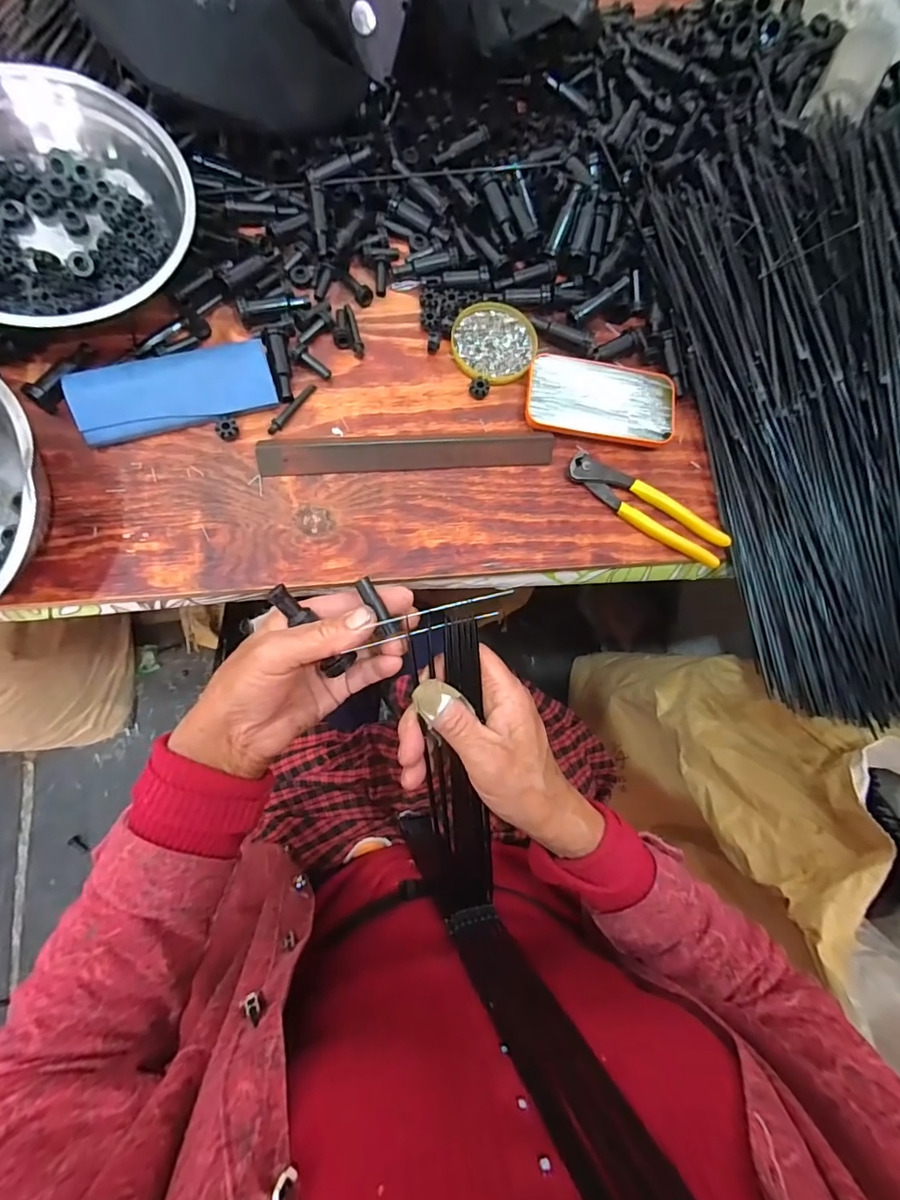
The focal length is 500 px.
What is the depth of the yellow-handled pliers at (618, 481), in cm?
47.5
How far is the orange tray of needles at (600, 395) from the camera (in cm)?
48.5
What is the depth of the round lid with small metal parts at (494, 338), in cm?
49.6
